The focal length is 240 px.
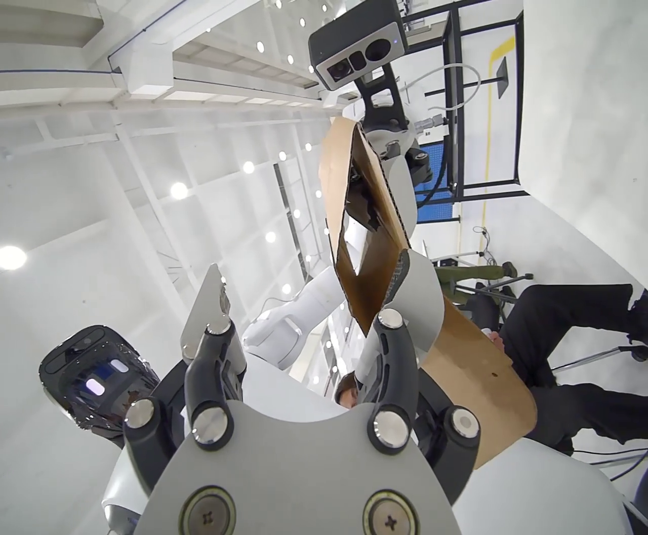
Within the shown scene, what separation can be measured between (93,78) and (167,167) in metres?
1.252

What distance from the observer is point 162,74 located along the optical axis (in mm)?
2876

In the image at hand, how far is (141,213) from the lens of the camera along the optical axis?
3219 mm

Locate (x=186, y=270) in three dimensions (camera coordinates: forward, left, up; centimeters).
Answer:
(361.4, 186.0, -15.0)

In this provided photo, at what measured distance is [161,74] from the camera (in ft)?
9.383

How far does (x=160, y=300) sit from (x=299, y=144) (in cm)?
449.7

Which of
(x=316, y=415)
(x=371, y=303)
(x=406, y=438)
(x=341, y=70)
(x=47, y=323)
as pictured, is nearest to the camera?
(x=406, y=438)

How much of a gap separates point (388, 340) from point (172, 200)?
4124 millimetres

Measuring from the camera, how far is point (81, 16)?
7.386 ft

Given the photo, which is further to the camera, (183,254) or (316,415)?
(183,254)

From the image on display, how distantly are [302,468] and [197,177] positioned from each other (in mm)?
4425

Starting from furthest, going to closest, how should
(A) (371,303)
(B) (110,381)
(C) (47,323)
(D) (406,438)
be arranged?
(C) (47,323) > (B) (110,381) > (A) (371,303) > (D) (406,438)

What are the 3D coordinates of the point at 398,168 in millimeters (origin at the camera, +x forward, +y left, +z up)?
(169, -61, 64)

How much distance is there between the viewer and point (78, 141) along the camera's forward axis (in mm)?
2673

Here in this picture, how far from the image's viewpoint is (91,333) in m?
0.460

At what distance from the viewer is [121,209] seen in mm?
3020

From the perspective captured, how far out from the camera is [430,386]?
0.076 m

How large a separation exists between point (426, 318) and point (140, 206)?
3.959 meters

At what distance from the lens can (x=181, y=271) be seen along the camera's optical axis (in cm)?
361.5

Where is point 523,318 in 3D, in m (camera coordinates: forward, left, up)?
(0.920, -0.856, -0.233)

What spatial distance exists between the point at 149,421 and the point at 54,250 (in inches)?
145.50

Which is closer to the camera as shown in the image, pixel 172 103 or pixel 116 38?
pixel 116 38

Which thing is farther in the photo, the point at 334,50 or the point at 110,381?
the point at 110,381
